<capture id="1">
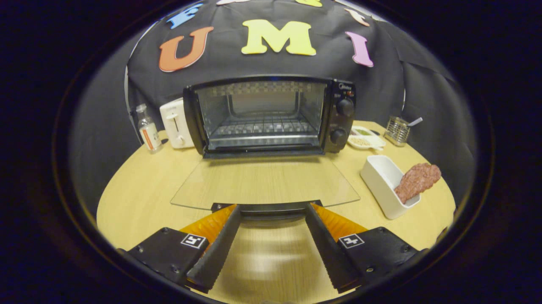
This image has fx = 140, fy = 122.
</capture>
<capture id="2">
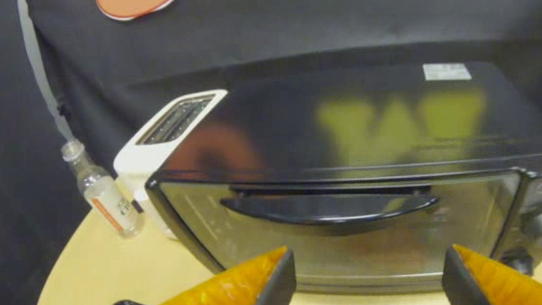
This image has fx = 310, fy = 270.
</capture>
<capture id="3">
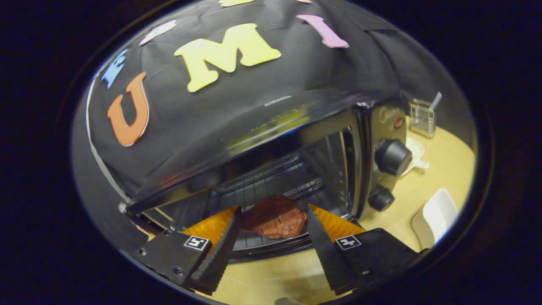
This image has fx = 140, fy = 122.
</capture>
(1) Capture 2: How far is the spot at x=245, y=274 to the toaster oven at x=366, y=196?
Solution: The segment joining the spot at x=245, y=274 and the toaster oven at x=366, y=196 has a length of 3.7 inches.
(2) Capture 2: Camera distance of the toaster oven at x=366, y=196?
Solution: From where the picture was taken, the toaster oven at x=366, y=196 is about 7.1 inches away.
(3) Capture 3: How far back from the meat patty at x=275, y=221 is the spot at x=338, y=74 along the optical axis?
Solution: The spot at x=338, y=74 sits deeper in the scene than the meat patty at x=275, y=221, by 10.7 inches.
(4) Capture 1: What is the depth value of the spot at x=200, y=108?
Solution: The spot at x=200, y=108 is at a depth of 9.1 inches.
